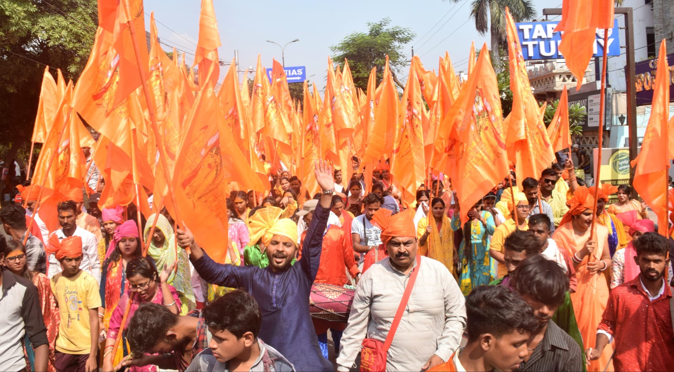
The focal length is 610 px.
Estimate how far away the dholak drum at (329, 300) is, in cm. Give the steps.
Edges: (309, 302), (352, 302)
Physical size ≈ 31.8 cm
Size in the image = 352 − 309 = 43 px
Distance from the camera = focal length × physical size / size in the image = 610 × 31.8 / 43 = 451.1 cm
